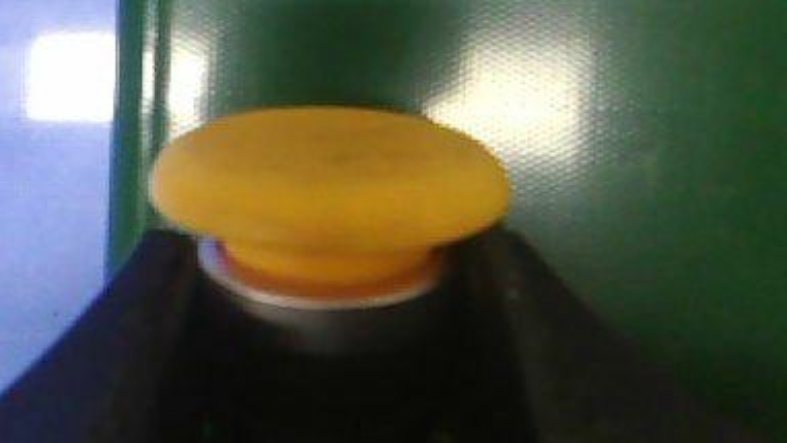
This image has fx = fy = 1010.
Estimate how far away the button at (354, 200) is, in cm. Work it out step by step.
Physical size ≈ 4.1 cm
Endpoints: (151, 200), (509, 200)
Size in the image = 509 − 151 = 358 px
Distance from the camera = focal length × physical size / size in the image = 1010 × 4.1 / 358 = 11.6 cm
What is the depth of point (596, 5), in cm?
14.8
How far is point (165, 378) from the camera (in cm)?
8.4
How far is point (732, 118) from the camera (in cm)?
14.7
